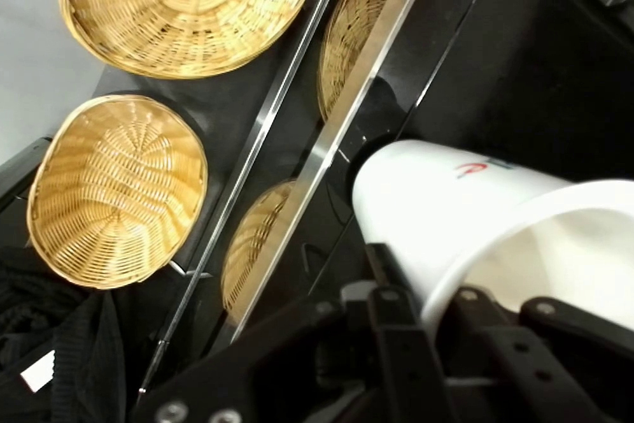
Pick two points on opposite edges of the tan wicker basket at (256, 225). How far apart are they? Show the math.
Actual size ≈ 15.3 cm
Opposite edges: (225, 309), (271, 188)
Apparent size = √((271 - 225)² + (309 - 188)²) = 129 px
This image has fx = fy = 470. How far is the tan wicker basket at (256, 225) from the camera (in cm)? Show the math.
Distance from the camera = focal length × actual size / apparent size = 470 × 15.3 / 129 = 55.7 cm
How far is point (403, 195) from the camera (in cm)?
18.1
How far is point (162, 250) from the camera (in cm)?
54.5
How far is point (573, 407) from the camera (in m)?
0.079
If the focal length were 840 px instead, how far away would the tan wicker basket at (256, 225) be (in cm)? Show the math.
Distance from the camera = focal length × actual size / apparent size = 840 × 15.3 / 129 = 99.6 cm
